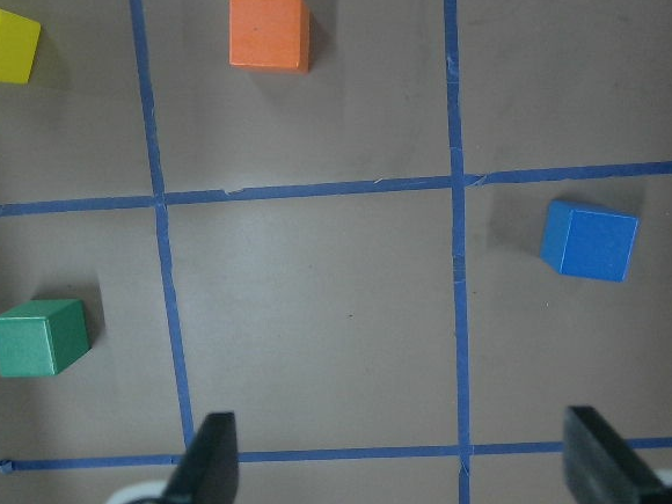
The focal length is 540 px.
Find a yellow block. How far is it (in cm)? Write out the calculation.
Pixel: (11, 35)
Edge pixels: (12, 13), (12, 82)
Apparent size = 82 - 13 = 69 px
Physical size ≈ 5.2 cm
Distance from the camera = focal length × physical size / apparent size = 540 × 5.2 / 69 = 40.7 cm
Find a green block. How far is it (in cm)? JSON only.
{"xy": [38, 336], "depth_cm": 41.9}
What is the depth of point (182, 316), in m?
0.465
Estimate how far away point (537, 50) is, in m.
0.413
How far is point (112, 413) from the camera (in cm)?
48.5
